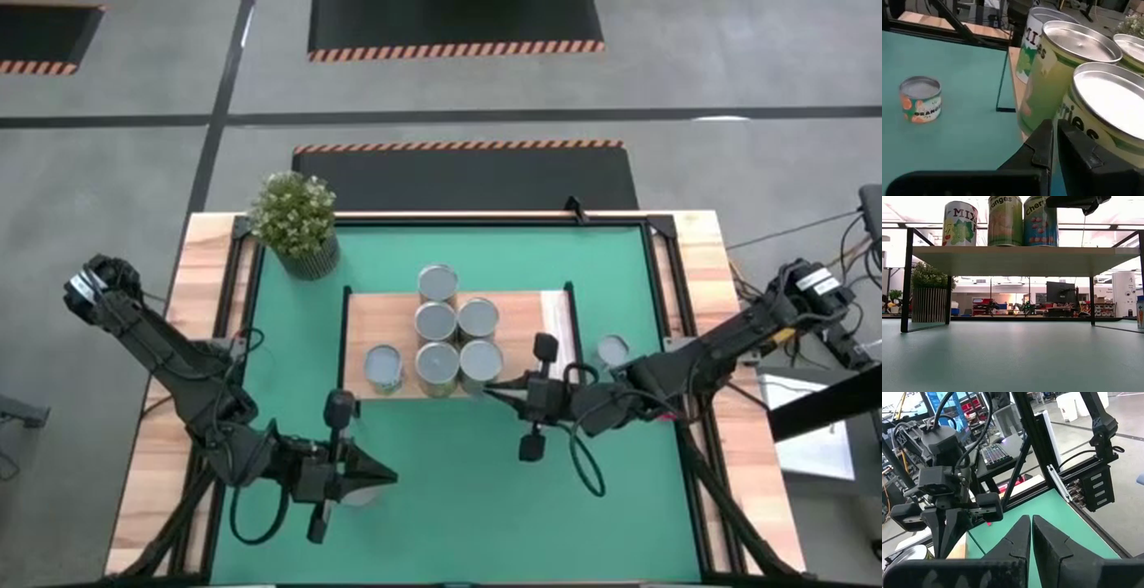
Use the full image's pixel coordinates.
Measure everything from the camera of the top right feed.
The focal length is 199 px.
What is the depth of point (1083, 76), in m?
0.119
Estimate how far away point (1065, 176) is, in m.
0.087
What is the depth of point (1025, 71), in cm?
25.2
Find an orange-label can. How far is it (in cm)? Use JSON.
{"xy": [920, 100], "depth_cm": 31.1}
